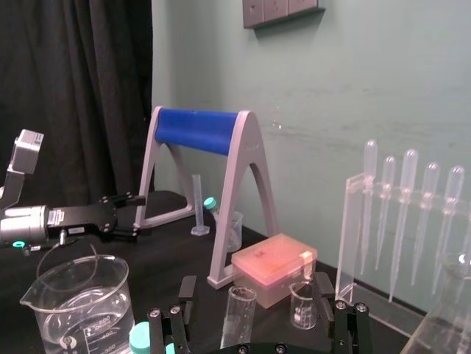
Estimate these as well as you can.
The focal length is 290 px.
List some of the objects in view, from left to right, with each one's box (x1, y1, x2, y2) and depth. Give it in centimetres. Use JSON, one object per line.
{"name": "clear plastic beaker", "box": [20, 255, 134, 354], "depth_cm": 32.3}
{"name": "white and blue stand", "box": [135, 107, 278, 288], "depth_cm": 43.6}
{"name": "plastic pipette", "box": [191, 175, 210, 236], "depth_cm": 65.4}
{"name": "teal bottle cap", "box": [203, 197, 217, 210], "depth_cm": 53.5}
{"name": "clear plastic beaker", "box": [227, 211, 243, 252], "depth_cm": 56.9}
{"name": "small glass beaker", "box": [289, 281, 317, 330], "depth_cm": 37.9}
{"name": "clear acrylic pipette rack", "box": [336, 141, 471, 336], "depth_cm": 38.5}
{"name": "plastic pipette", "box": [361, 140, 378, 274], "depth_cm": 36.0}
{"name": "plastic pipette", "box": [375, 156, 395, 270], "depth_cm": 35.5}
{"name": "plastic pipette", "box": [389, 150, 418, 302], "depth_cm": 33.3}
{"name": "glass Erlenmeyer flask", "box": [401, 254, 471, 354], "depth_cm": 27.8}
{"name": "plastic pipette", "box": [411, 162, 440, 285], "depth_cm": 32.3}
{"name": "plastic pipette", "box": [432, 166, 464, 294], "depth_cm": 30.7}

